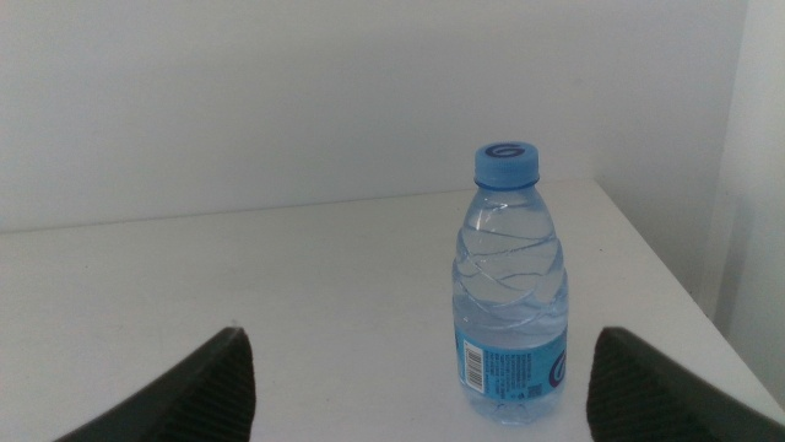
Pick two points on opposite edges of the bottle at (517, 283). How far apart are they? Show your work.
True span ≈ 5.9 cm
Endpoints: (453, 283), (567, 283)
Span in pixels = 567 - 453 = 114 px
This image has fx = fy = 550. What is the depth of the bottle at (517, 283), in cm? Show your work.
Distance = focal length × true span / span in pixels = 550 × 5.9 / 114 = 28.5 cm
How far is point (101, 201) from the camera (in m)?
0.662
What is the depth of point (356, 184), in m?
0.647
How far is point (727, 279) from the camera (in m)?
0.626
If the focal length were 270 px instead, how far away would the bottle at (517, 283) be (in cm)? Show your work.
Distance = focal length × true span / span in pixels = 270 × 5.9 / 114 = 14.0 cm
